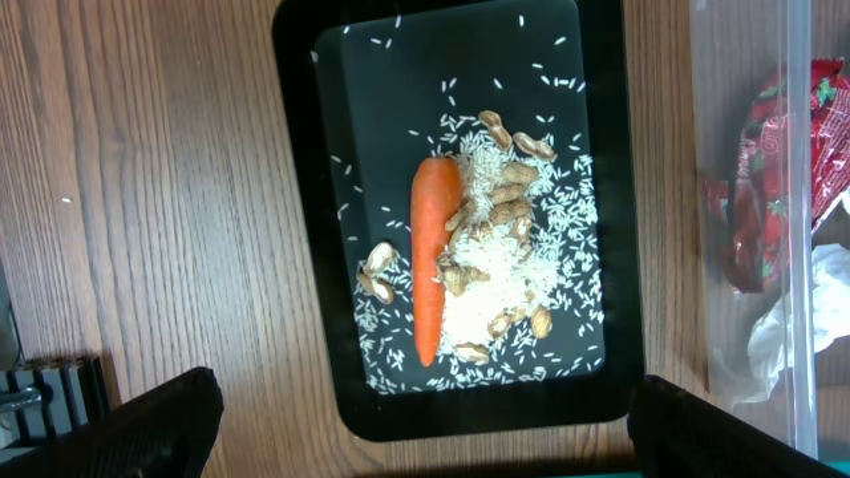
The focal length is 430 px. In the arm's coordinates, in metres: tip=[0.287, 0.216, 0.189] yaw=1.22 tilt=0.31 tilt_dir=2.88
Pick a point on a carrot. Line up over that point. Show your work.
Carrot: pixel (430, 259)
Going straight down, the gripper lands at: (432, 256)
Offset right in the picture: about -0.002 m
Offset up in the picture: about -0.002 m
Picture right, in the arm's axes = (cos(yaw), sin(yaw)) = (cos(1.22), sin(1.22)) = (0.344, 0.939)
Picture up, in the arm's axes = (-sin(yaw), cos(yaw)) = (-0.939, 0.344)
Move = offset right * picture right + offset up * picture up = -0.002 * (0.344, 0.939) + (-0.002) * (-0.939, 0.344) = (0.001, -0.003) m
New position = tip + move = (0.287, 0.216) + (0.001, -0.003) = (0.288, 0.213) m
Distance to move = sqrt(0.001^2 + (-0.003)^2) = 0.003 m
Lined up to begin with (within 0.02 m)? 0.003 < 0.02, so yes
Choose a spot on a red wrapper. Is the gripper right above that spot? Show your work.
Red wrapper: pixel (770, 181)
Going straight down, the gripper lands at: (432, 256)
Offset right in the picture: about 0.180 m
Offset up in the picture: about 0.048 m
Picture right, in the arm's axes = (cos(yaw), sin(yaw)) = (cos(1.22), sin(1.22)) = (0.344, 0.939)
Picture up, in the arm's axes = (-sin(yaw), cos(yaw)) = (-0.939, 0.344)
Move = offset right * picture right + offset up * picture up = 0.180 * (0.344, 0.939) + 0.048 * (-0.939, 0.344) = (0.017, 0.186) m
New position = tip + move = (0.287, 0.216) + (0.017, 0.186) = (0.304, 0.402) m
Distance to move = sqrt(0.017^2 + 0.186^2) = 0.187 m
Lined up (within 0.02 m)? 0.187 >= 0.02, so no
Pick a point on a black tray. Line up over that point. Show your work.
Black tray: pixel (319, 199)
Going straight down, the gripper lands at: (432, 256)
Offset right in the picture: about -0.074 m
Offset up in the picture: about 0.033 m
Picture right, in the arm's axes = (cos(yaw), sin(yaw)) = (cos(1.22), sin(1.22)) = (0.344, 0.939)
Picture up, in the arm's axes = (-sin(yaw), cos(yaw)) = (-0.939, 0.344)
Move = offset right * picture right + offset up * picture up = -0.074 * (0.344, 0.939) + 0.033 * (-0.939, 0.344) = (-0.056, -0.058) m
New position = tip + move = (0.287, 0.216) + (-0.056, -0.058) = (0.231, 0.158) m
Distance to move = sqrt((-0.056)^2 + (-0.058)^2) = 0.081 m
Lined up to begin with (within 0.02 m)? 0.081 >= 0.02, so no
